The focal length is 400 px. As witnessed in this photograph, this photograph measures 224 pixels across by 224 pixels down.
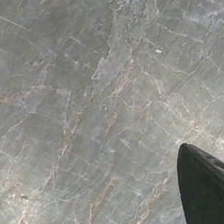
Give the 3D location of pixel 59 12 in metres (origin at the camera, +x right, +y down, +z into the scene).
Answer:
(-0.045, -0.083, 0.329)

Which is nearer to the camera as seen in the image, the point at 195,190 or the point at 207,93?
the point at 195,190

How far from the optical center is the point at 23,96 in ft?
1.073

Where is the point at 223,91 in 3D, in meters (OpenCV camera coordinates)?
(0.093, -0.018, 0.347)

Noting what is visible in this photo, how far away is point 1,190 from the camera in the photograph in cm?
32.7

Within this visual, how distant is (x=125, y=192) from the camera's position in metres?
0.340

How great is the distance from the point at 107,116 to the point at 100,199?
71 millimetres

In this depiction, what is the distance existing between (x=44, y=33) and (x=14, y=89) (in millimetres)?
53

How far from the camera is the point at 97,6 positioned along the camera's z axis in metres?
0.332

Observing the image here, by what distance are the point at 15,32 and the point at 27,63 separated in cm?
2.8

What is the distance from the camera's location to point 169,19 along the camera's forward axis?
0.340 metres

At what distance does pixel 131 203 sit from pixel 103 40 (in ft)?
0.456

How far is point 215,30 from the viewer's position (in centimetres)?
34.5

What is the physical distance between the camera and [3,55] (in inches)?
12.76

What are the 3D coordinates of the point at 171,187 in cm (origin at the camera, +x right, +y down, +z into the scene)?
(4.9, 6.4, 34.5)

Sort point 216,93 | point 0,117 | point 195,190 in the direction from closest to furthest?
point 195,190 → point 0,117 → point 216,93

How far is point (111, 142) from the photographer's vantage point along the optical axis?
33.7cm

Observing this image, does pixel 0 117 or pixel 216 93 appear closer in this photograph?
pixel 0 117

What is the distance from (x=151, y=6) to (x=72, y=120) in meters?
0.117

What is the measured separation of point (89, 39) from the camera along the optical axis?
0.332 metres

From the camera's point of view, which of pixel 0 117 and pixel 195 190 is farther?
pixel 0 117

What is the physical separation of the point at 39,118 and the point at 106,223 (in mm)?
105

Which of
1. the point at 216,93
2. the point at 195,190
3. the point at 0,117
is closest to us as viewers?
the point at 195,190
